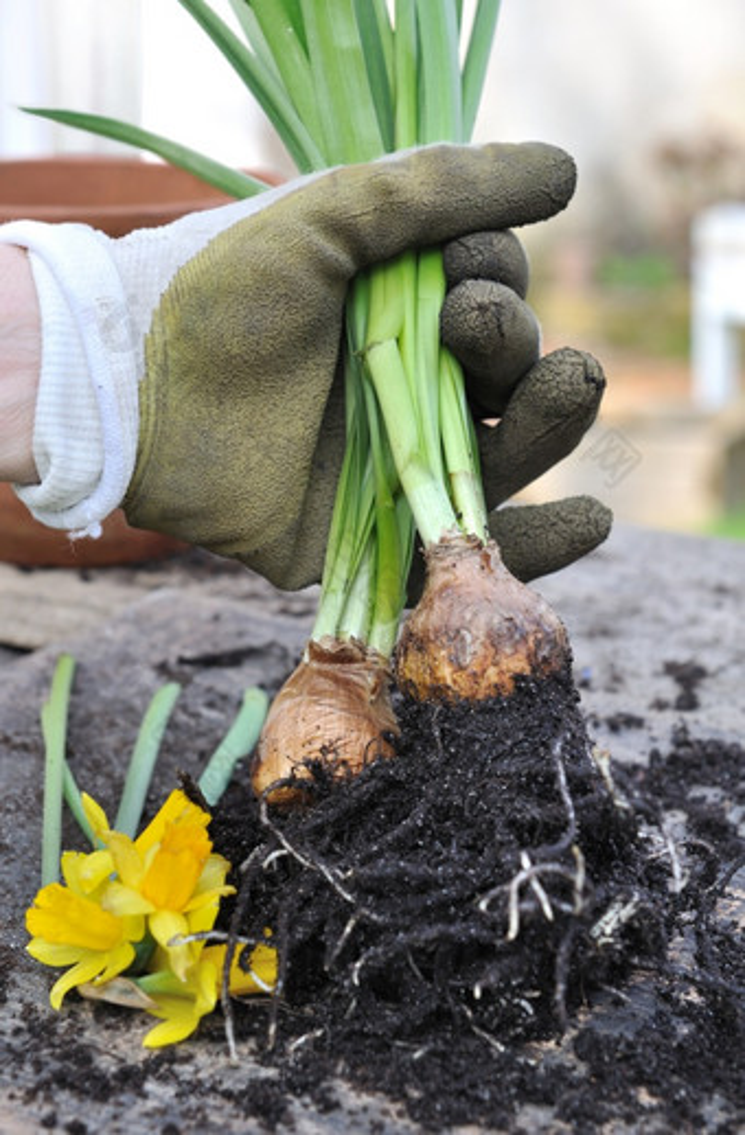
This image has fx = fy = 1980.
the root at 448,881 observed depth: 20.3 inches.
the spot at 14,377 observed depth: 23.7 inches.
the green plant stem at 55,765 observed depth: 24.3 inches.
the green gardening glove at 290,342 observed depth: 24.3 inches.
